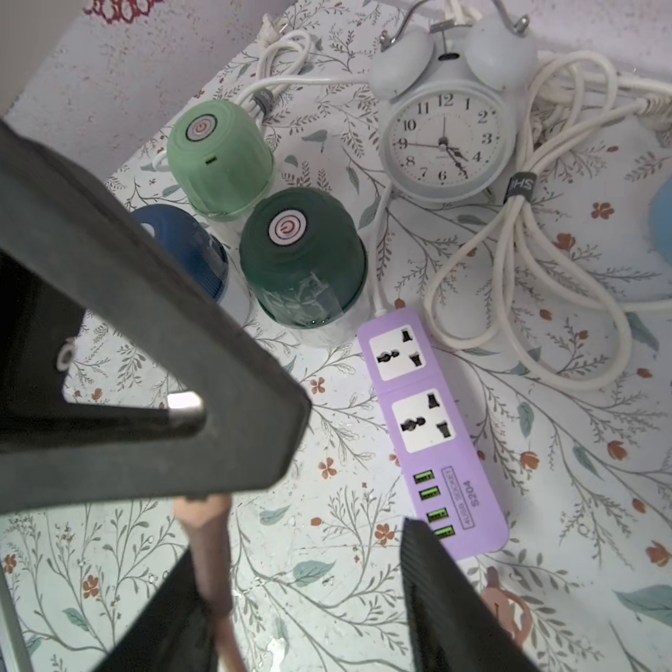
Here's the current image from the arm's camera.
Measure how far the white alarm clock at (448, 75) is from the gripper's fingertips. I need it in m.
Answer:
I'd put it at 0.283 meters.
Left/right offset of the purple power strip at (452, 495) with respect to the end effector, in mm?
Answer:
About 85 millimeters right, I think.
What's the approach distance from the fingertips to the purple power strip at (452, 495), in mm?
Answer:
Around 105 millimeters forward.
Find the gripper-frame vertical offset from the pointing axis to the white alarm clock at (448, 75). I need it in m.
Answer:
It's 0.118 meters up.
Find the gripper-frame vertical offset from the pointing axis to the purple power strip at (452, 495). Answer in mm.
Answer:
Go 105 millimeters down.
